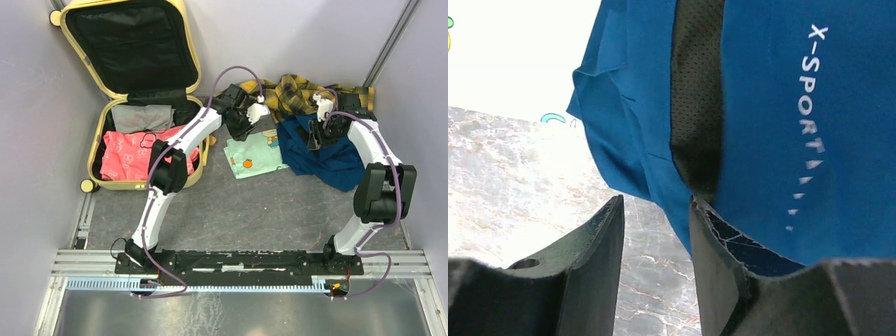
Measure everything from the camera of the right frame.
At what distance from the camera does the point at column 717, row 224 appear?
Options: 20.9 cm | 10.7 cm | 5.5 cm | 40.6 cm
10.7 cm
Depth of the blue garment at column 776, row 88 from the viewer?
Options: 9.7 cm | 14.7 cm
14.7 cm
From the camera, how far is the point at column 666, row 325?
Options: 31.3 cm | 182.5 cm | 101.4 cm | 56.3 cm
31.3 cm
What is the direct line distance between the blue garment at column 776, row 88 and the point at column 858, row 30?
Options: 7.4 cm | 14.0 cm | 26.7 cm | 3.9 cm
3.9 cm
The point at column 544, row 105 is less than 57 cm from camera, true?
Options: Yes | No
Yes
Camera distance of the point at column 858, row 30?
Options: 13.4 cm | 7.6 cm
13.4 cm
